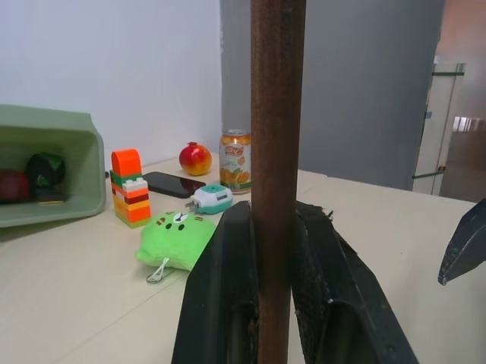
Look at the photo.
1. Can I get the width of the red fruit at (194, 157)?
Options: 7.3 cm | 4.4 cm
7.3 cm
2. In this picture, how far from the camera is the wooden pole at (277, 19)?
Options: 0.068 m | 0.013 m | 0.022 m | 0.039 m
0.068 m
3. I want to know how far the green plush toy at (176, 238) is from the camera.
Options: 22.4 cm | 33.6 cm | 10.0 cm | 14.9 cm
33.6 cm
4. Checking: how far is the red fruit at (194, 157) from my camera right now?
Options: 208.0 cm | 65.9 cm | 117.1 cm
65.9 cm
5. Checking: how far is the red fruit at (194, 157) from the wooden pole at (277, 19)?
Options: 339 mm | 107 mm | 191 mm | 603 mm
603 mm
